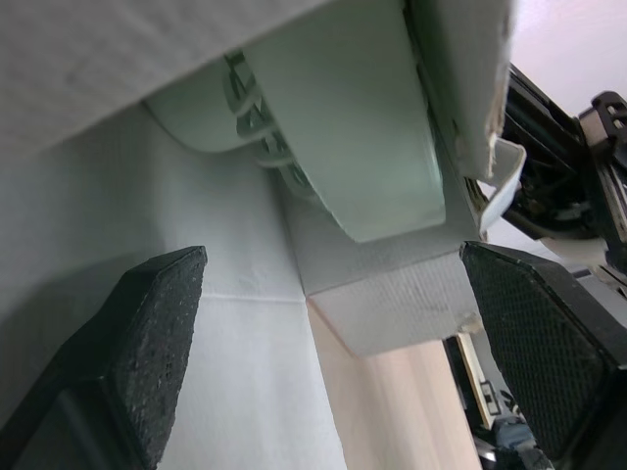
Quick one: depth of the point at (284,424)? [centimeters] No need to be exact. Return JSON.
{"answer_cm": 15}

Estimate the camera's range to the point at (12,356). [centimeters] No need to be exact. Return JSON.
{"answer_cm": 7}

For my depth test, please say which of the point at (397,420) and the point at (175,304) is the farther object. Return JSON.
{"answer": "point at (397,420)"}

What's the distance to the point at (167,409) from the camera position? [centimeters] No need to be exact. Return JSON.
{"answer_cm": 7}

how far away is the point at (136,306) from the camera in this shot
[centimeters] No need to be exact. Return JSON.
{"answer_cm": 6}

What's the distance from my viewpoint to the point at (544,352)? [centimeters] No need to be exact. Return JSON.
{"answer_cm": 7}

